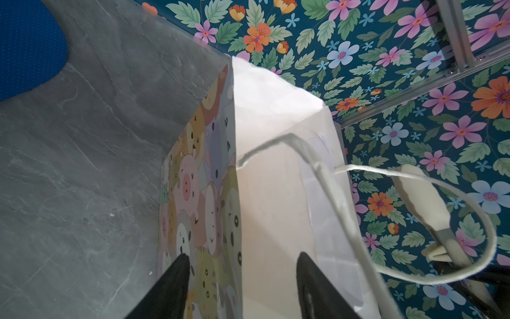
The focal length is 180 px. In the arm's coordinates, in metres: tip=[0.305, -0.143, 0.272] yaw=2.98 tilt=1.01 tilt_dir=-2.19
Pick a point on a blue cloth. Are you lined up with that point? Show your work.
Blue cloth: pixel (41, 55)
Where the gripper would land if lowered vertically: (227, 261)
Gap right in the picture ~ -0.194 m
Gap up in the picture ~ 0.243 m
Picture right, in the arm's axes = (cos(yaw), sin(yaw)) = (cos(2.98), sin(2.98)) = (-0.987, 0.161)
Picture up, in the arm's axes = (-sin(yaw), cos(yaw)) = (-0.161, -0.987)
Move = gap right * picture right + gap up * picture up = -0.194 * (-0.987, 0.161) + 0.243 * (-0.161, -0.987) = (0.152, -0.271) m
New position = tip + move = (0.305, -0.143) + (0.152, -0.271) = (0.457, -0.414) m
Length of the move = sqrt(0.152**2 + (-0.271)**2) = 0.311 m
Lined up (within 0.02 m)? 0.311 >= 0.02, so no
